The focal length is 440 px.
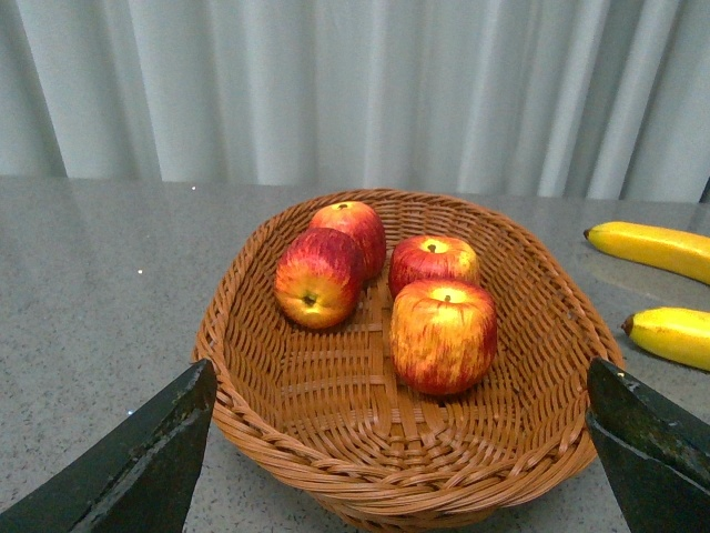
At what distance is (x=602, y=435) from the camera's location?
0.300 ft

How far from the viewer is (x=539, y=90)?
612 mm

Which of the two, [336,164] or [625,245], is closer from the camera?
[625,245]

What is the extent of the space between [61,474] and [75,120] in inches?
28.98

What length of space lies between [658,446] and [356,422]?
0.202 m

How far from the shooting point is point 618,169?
633 mm

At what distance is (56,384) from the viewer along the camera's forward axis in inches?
11.93

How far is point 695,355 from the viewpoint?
324mm

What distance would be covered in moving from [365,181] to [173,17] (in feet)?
1.105

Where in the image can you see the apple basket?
(399,468)

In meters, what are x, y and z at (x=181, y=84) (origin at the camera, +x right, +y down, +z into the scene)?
(-0.246, -0.266, 0.623)

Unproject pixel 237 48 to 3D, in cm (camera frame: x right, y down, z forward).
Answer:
(-15.9, -30.5, 59.8)

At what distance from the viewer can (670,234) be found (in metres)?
0.457

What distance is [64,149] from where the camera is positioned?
669 millimetres

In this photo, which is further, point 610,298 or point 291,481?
point 610,298

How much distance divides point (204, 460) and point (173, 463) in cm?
19.4

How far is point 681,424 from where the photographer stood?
7.5 cm

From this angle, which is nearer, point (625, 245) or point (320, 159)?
point (625, 245)
